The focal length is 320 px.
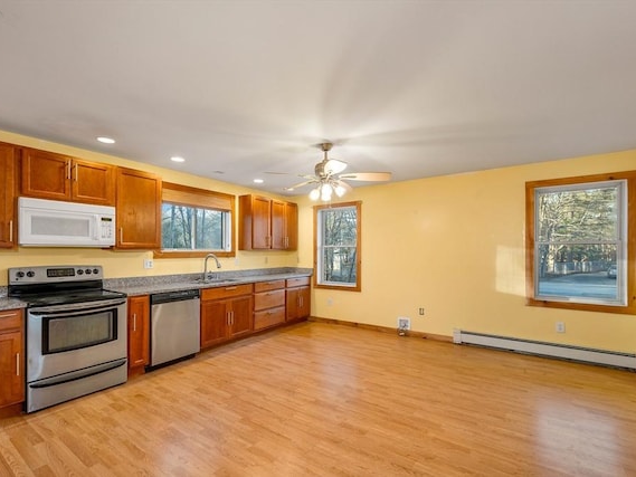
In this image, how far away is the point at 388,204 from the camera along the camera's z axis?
17.4 feet

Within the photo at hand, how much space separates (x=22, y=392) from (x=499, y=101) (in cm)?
430

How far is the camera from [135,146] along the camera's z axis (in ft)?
11.0

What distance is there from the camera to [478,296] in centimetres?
451

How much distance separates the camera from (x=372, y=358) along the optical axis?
13.0 ft

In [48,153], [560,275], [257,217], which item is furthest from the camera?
[257,217]

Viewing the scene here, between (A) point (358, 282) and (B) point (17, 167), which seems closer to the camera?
(B) point (17, 167)

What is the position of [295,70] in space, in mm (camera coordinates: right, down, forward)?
(-141, -1029, 1974)

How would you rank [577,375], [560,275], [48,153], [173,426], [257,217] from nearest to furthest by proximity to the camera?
[173,426]
[48,153]
[577,375]
[560,275]
[257,217]

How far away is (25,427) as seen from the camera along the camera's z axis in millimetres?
2327

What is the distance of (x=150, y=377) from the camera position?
10.9 feet

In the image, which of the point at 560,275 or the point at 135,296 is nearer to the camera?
the point at 135,296

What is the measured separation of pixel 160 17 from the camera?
1.50 meters

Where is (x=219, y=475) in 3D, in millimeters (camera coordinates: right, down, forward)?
(-586, 1404, 1889)

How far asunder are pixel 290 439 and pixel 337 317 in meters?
3.52

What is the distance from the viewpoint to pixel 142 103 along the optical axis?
2.38 meters

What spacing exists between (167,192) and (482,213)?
4.30m

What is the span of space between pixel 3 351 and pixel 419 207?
195 inches

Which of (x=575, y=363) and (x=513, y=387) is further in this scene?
(x=575, y=363)

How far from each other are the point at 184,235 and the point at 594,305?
5.22m

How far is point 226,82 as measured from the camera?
2.09 m

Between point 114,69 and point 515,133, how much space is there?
3.31m

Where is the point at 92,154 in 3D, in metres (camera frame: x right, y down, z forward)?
(-2.51, -0.93, 3.48)
